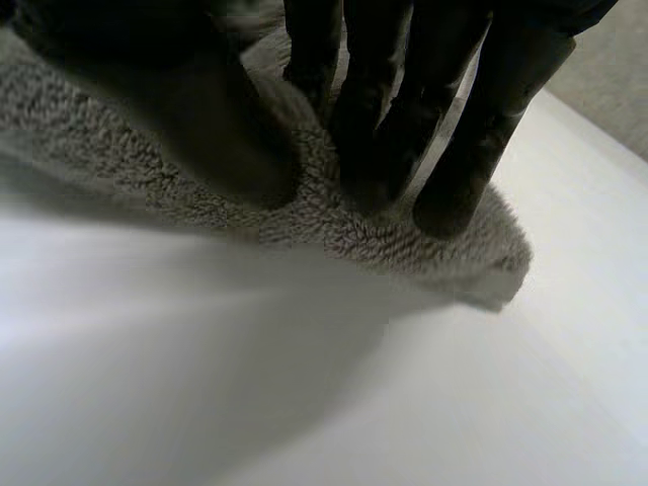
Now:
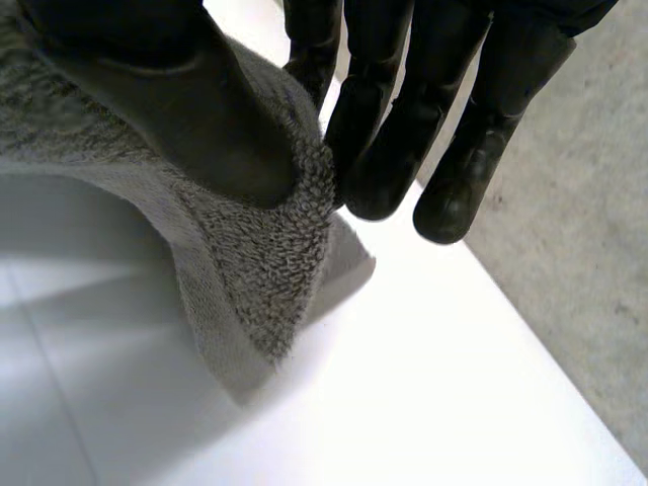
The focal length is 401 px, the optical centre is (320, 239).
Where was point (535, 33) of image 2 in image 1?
on the gripper
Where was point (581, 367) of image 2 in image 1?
out of view
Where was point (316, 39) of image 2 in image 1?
moved
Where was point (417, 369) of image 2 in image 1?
out of view
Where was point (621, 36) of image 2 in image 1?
out of view
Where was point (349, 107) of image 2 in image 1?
moved
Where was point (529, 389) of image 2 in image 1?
out of view
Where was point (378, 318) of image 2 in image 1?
out of view
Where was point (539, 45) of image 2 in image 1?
on the gripper
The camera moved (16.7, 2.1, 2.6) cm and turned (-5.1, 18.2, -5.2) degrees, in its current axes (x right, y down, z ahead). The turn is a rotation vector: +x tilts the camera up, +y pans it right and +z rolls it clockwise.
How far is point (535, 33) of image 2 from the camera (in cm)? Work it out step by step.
In image 1: it moves with the camera, so can't triangulate
Estimated depth ≈ 9.7 cm
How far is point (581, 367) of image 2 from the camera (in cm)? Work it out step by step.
In image 1: out of view, so can't triangulate
Estimated depth ≈ 52.8 cm
